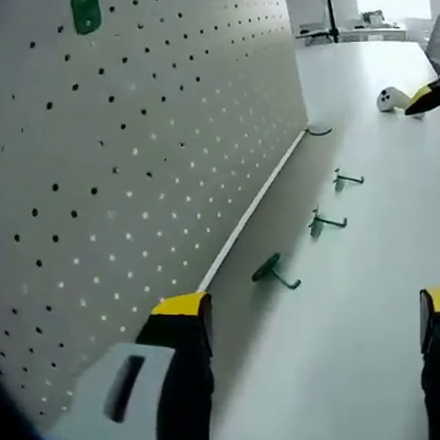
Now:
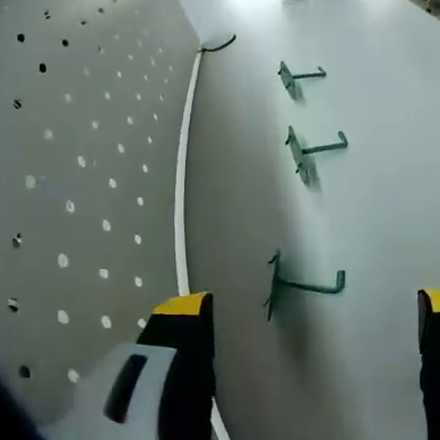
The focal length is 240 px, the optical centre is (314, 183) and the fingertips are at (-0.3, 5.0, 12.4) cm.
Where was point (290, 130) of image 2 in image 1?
[318, 206]
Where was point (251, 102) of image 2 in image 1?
[311, 183]
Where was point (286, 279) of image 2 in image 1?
[273, 269]
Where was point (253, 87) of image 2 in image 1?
[318, 174]
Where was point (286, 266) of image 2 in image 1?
[278, 264]
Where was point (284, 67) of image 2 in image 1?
[339, 168]
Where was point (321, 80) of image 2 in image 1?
[358, 186]
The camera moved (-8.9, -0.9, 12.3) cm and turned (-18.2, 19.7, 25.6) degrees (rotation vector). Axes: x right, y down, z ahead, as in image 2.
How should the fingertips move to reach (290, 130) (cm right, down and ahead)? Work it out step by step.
Match in image 1: (318, 206)
Lens distortion: small
Corrected for the turn = (318, 206) rotated by (18.2, -19.7, -25.6) degrees = (227, 145)
Parallax in x = 227 - 290 = -63 px
Pixels from centre = 227 - 314 = -87 px
Depth = (focal length × move right - pixels from centre × move ahead) / parallax = (240 × (-8.9) - (-87) × 12.3) / (-63) = (-2136 - (-1070.1)) / (-63) = -1065.9 / (-63) = 16.9 cm
Right of the camera = (x - centre x) × depth / focal length = (290 - 314) × 16.9 / 240 = -1.7 cm
Down from the camera = (y - centre y) × depth / focal length = (130 - 183) × 16.9 / 240 = -3.7 cm
From the fingertips = (right, down, depth) - fingertips = (-1.7, -3.7, 16.9) - (-0.3, 5.0, 12.4) = (-1.4, -8.7, 4.5) cm
Between the fingers? no
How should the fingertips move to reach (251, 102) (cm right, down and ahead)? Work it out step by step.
Match in image 1: (311, 183)
Lens distortion: too large to triangulate
Depth ≈ 21.6 cm
Right of the camera ≈ -6.0 cm
Down from the camera ≈ -7.8 cm
From the fingertips = (right, down, depth) - fingertips = (-6.0, -7.8, 21.6) - (-0.3, 5.0, 12.4) = (-5.7, -12.8, 9.2) cm
Between the fingers? no
